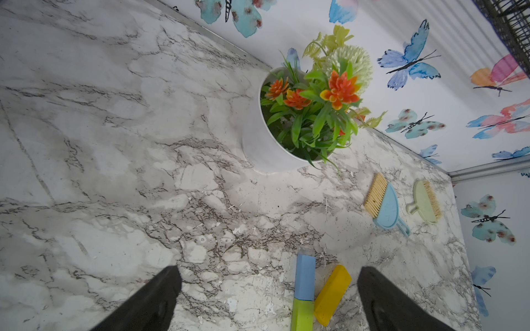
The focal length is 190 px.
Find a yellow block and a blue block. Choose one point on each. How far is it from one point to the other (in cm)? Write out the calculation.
Yellow block: at (332, 293), depth ≈ 31.4 cm
Blue block: at (306, 262), depth ≈ 30.8 cm
Difference in the image plane ≈ 6.9 cm
Depth difference = 31.4 − 30.8 = 0.6 cm
Distance = √(difference in the image plane² + depth difference²) = √(6.9² + 0.6²) = 6.9 cm
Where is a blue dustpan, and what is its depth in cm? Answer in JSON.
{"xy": [387, 219], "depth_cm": 44.5}
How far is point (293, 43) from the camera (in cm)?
37.5
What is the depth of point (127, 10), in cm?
29.3
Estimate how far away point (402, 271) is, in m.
0.430
